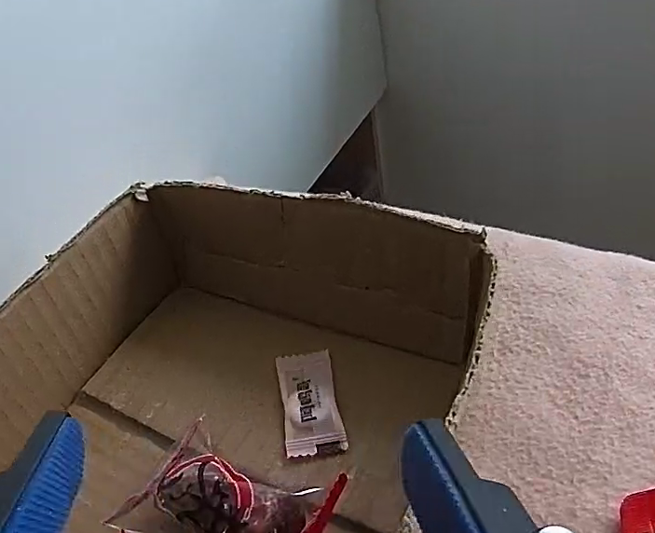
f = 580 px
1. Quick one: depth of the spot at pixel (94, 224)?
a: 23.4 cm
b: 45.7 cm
a: 23.4 cm
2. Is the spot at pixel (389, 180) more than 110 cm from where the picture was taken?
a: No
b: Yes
a: No
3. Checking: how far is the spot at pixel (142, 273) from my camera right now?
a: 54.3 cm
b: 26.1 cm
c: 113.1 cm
b: 26.1 cm
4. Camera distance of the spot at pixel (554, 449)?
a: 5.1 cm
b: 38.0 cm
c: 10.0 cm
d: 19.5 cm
d: 19.5 cm
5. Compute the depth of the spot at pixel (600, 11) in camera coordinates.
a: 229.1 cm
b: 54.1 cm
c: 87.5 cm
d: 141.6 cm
b: 54.1 cm
